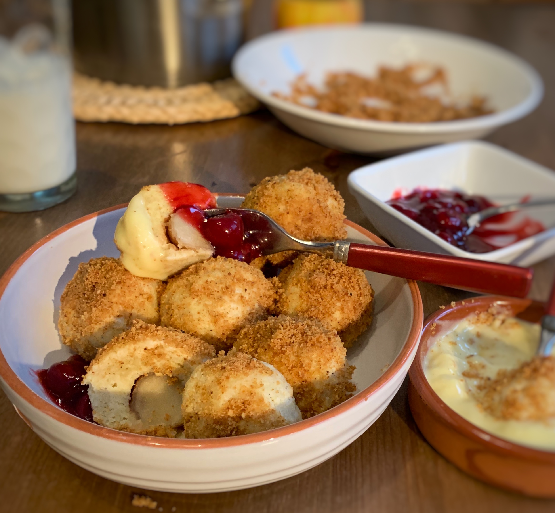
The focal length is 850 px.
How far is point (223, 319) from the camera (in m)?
0.391
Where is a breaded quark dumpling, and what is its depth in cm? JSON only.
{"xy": [143, 378], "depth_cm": 37.4}
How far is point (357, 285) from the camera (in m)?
0.405
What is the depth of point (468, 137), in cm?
57.0
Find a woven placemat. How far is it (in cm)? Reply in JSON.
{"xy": [160, 101], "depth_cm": 61.6}
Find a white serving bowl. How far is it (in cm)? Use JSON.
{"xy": [364, 59], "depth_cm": 70.7}
